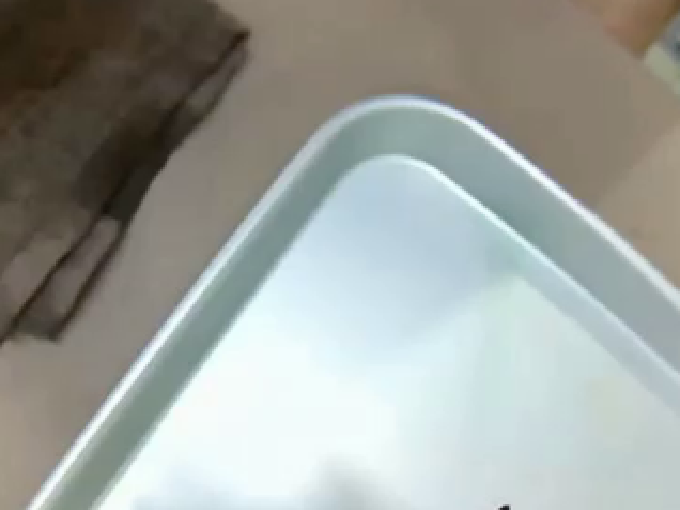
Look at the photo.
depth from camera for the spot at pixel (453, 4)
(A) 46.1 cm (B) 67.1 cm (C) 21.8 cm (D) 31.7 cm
D
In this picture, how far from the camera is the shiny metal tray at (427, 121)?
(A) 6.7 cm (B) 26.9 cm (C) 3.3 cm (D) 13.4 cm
B
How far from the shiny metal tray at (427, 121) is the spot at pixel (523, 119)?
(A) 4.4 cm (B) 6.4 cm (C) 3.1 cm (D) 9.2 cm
B
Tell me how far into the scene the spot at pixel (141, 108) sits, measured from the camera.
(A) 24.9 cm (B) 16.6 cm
A
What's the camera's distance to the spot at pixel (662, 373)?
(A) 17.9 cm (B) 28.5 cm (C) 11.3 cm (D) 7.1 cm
B
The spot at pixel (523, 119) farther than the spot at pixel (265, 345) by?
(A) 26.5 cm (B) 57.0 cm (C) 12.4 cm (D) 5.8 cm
D
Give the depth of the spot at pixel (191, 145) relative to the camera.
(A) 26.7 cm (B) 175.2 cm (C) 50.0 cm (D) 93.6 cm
A
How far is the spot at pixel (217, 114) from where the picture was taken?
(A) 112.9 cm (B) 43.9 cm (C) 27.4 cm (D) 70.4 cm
C
